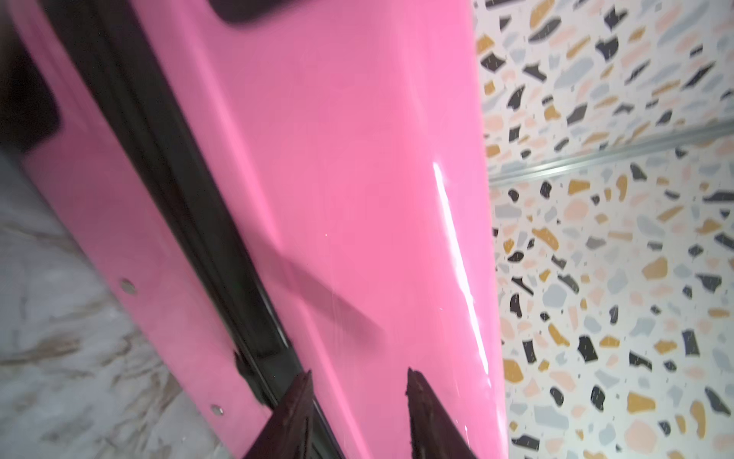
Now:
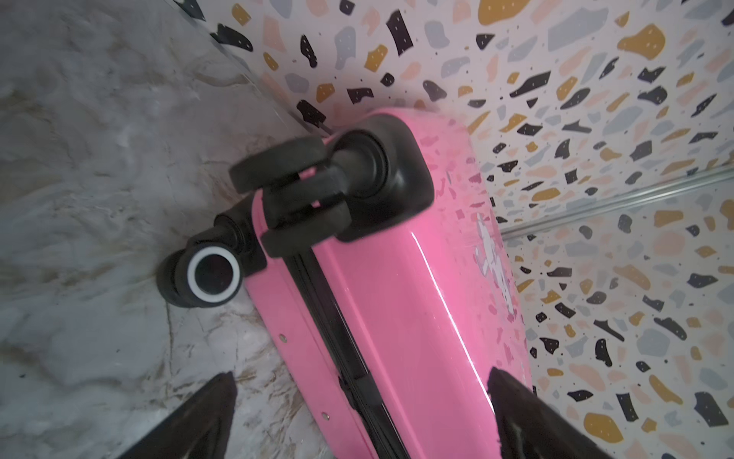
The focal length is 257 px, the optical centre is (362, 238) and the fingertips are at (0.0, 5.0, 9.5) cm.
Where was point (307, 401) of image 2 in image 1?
[186, 388]
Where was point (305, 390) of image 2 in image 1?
[181, 374]
